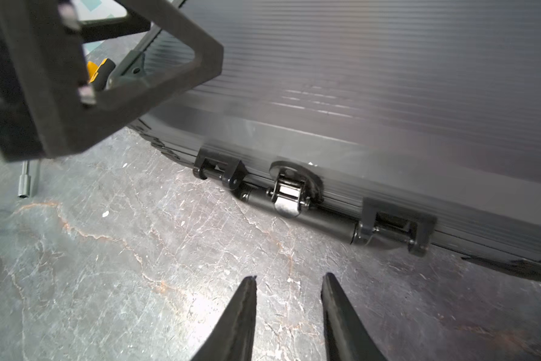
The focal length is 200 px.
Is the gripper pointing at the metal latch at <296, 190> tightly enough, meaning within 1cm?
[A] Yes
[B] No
B
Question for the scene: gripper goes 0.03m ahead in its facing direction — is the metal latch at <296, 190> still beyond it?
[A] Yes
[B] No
A
